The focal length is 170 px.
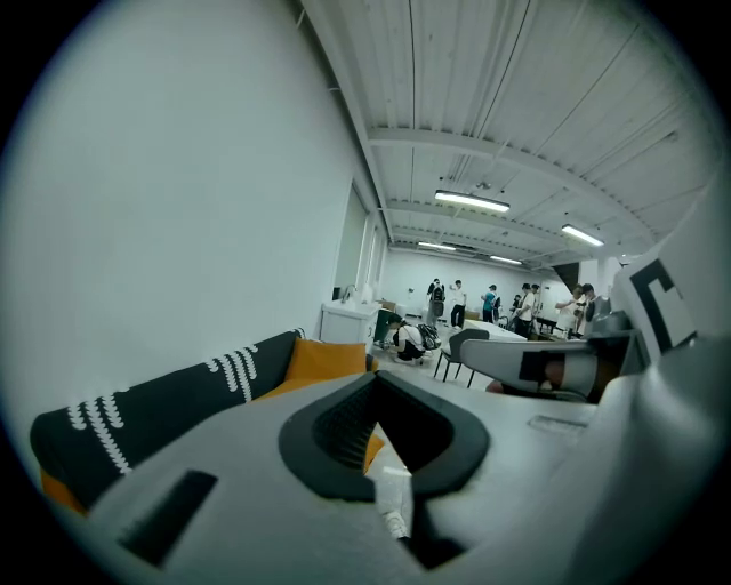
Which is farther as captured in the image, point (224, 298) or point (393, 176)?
point (393, 176)

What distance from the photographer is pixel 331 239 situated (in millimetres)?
1708

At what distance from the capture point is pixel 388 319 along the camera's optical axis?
2757 millimetres

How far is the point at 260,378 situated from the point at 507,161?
9.505 feet

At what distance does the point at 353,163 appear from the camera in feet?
6.177

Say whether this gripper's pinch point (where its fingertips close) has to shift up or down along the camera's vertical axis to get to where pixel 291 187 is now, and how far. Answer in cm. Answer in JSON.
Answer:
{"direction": "up", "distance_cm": 73.3}

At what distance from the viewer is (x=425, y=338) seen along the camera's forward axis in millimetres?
2374

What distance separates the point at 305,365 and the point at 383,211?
136.80 inches

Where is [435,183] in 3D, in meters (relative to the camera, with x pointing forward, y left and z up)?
(2.530, -1.069, 1.808)

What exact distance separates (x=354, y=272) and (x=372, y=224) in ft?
3.662

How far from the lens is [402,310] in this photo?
4628 millimetres

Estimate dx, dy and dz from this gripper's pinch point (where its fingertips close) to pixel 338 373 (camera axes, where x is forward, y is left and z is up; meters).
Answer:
(0.890, 0.214, -0.456)

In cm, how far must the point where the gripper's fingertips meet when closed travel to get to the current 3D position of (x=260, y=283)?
102.1

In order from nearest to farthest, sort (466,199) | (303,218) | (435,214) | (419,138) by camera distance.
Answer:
(303,218)
(419,138)
(466,199)
(435,214)

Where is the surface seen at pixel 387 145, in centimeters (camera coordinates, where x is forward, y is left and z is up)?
(167.5, -18.6, 171.1)

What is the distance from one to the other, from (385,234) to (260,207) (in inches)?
155.28

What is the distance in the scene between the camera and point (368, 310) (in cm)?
195.1

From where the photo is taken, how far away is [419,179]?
8.316 feet

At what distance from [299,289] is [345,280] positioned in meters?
1.494

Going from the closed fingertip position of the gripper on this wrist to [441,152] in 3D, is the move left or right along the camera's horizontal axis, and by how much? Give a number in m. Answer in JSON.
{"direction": "right", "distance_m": 0.904}

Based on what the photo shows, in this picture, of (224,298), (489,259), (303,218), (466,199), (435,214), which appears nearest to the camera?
(224,298)

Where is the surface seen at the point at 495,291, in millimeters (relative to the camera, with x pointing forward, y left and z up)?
(4124, -3348, -26)

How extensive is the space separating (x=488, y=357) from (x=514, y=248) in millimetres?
5441

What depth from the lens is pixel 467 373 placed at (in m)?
2.250

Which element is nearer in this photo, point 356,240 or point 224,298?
point 224,298

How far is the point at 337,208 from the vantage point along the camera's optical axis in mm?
1697

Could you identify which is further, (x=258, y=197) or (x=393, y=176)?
(x=393, y=176)
